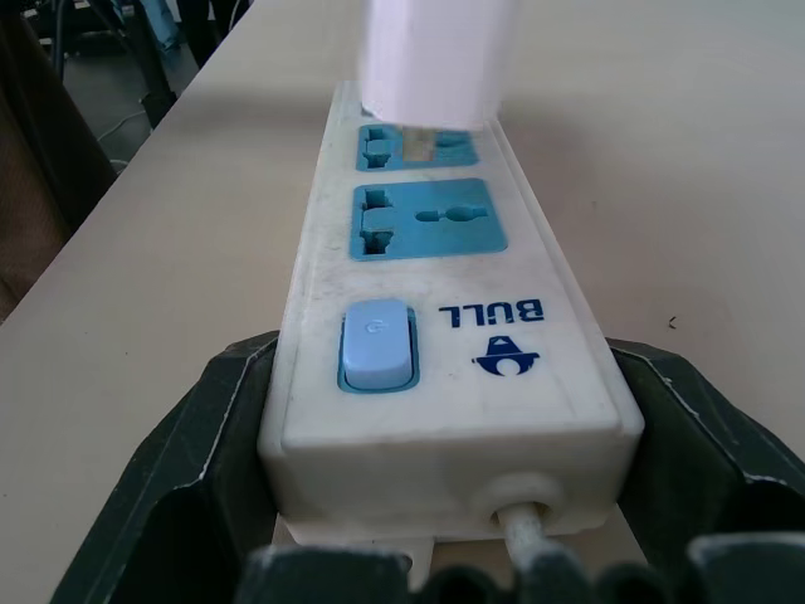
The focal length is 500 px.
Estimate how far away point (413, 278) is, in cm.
9.1
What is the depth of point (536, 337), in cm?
7.9
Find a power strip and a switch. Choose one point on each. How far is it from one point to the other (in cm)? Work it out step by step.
Power strip: at (448, 386), depth: about 7.4 cm
Switch: at (375, 352), depth: about 7.5 cm
Difference in the image plane: about 1.2 cm
Depth difference = 7.5 - 7.4 = 0.1 cm
Total distance = sqrt(difference in the image plane^2 + depth difference^2) = sqrt(1.2^2 + 0.1^2) = 1.2 cm
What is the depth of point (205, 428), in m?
0.061
